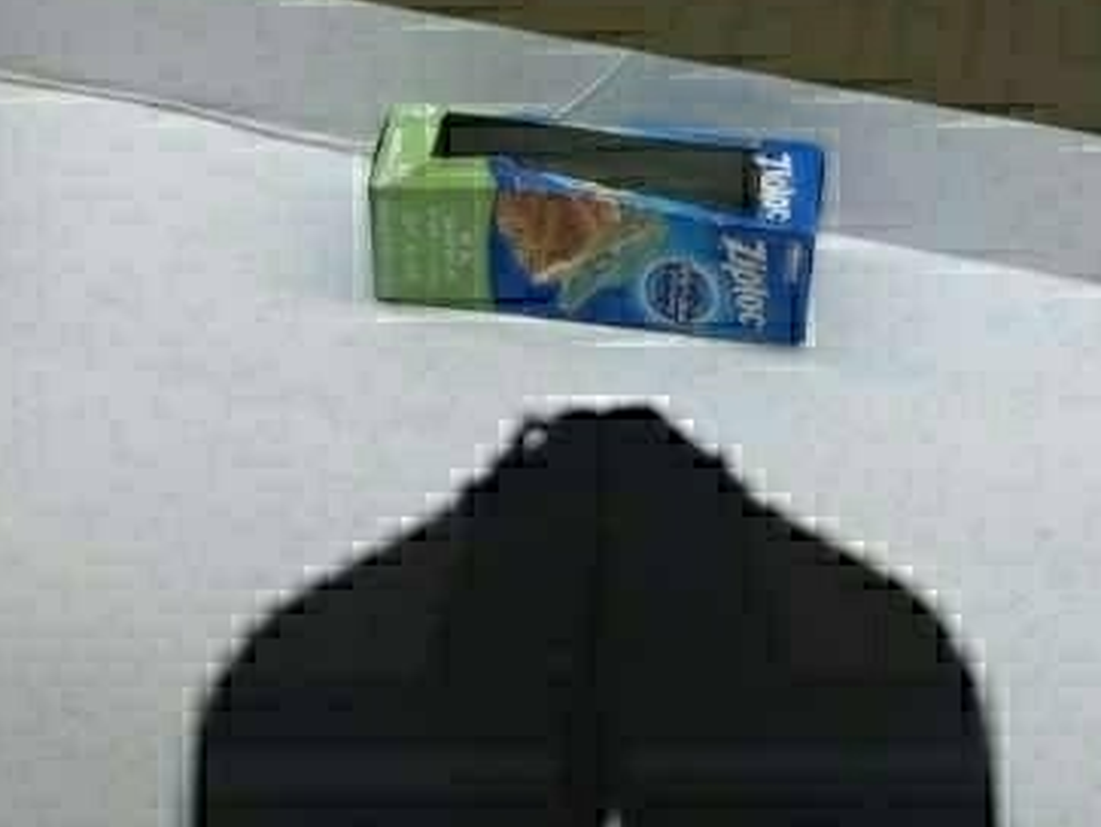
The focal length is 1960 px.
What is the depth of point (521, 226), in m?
0.747
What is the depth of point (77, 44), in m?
0.834
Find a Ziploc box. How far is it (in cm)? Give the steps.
Position in the image: (518, 214)
Edge pixels: (370, 199), (815, 245)
Span in pixels = √((815 − 370)² + (245 − 199)²) = 447 px
Real span ≈ 16.8 cm
Depth = focal length × real span ÷ span in pixels = 1960 × 16.8 ÷ 447 = 73.7 cm
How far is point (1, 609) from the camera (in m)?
0.663
